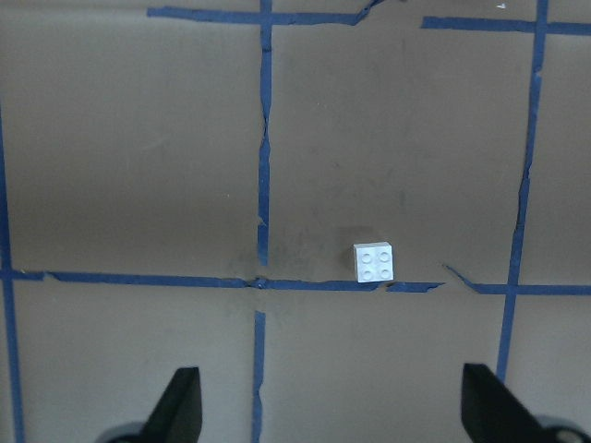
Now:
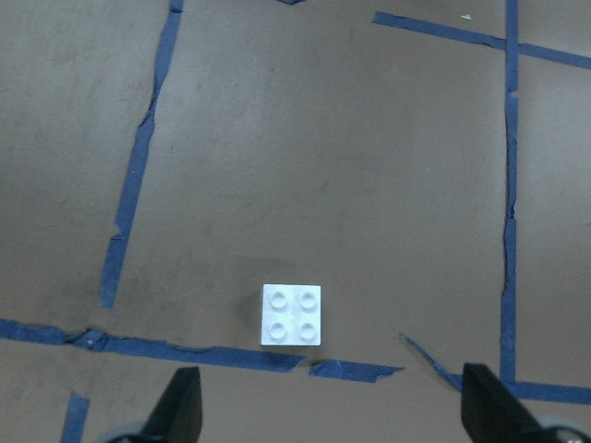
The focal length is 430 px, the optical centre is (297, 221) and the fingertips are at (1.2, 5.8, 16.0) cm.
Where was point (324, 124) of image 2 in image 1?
[387, 124]
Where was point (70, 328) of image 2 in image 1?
[247, 278]
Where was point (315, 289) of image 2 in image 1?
[388, 248]
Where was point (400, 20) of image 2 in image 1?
[444, 21]
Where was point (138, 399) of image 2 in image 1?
[291, 311]
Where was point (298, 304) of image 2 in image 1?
[378, 258]
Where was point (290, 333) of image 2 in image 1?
[375, 275]
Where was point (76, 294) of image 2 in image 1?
[245, 260]
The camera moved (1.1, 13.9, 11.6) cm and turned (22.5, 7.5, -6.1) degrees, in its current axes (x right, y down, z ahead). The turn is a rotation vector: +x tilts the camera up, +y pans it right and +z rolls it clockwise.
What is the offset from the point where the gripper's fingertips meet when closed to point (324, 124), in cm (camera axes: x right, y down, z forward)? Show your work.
Match in image 1: (387, 124)
Lens distortion: small
Corrected for the turn = (387, 124) rotated by (-22.5, -7.5, 6.1) degrees = (329, 302)
Parallax in y = 302 - 124 = 178 px
Pixels from centre = 302 - 221 = 81 px
Depth = (focal length × move down - pixels from centre × move ahead) / parallax = (430 × 13.9 - 81 × 11.6) / 178 = (5977 - 939.6) / 178 = 5037.4 / 178 = 28.3 cm
Right of the camera = (x - centre x) × depth / focal length = (324 - 297) × 28.3 / 430 = 1.8 cm
Down from the camera = (y - centre y) × depth / focal length = (124 - 221) × 28.3 / 430 = -6.4 cm
From the fingertips = (right, down, depth) - fingertips = (1.8, -6.4, 28.3) - (1.2, 5.8, 16.0) = (0.6, -12.2, 12.3) cm
Would the fingertips close on that exact spot? no
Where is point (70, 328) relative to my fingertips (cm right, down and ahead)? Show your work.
Match in image 1: (247, 278)
Lens distortion: small
Corrected for the turn = (247, 278) rotated by (-22.5, -7.5, 6.1) degrees = (159, 464)
Parallax in y = 464 - 328 = 136 px
Pixels from centre = 464 - 221 = 243 px
Depth = (focal length × move down - pixels from centre × move ahead) / parallax = (430 × 13.9 - 243 × 11.6) / 136 = (5977 - 2818.8) / 136 = 3158.2 / 136 = 23.2 cm
Right of the camera = (x - centre x) × depth / focal length = (70 - 297) × 23.2 / 430 = -12.2 cm
Down from the camera = (y - centre y) × depth / focal length = (328 - 221) × 23.2 / 430 = 5.8 cm
From the fingertips = (right, down, depth) - fingertips = (-12.2, 5.8, 23.2) - (1.2, 5.8, 16.0) = (-13.4, 0.0, 7.2) cm
Would the fingertips close on that exact spot? no
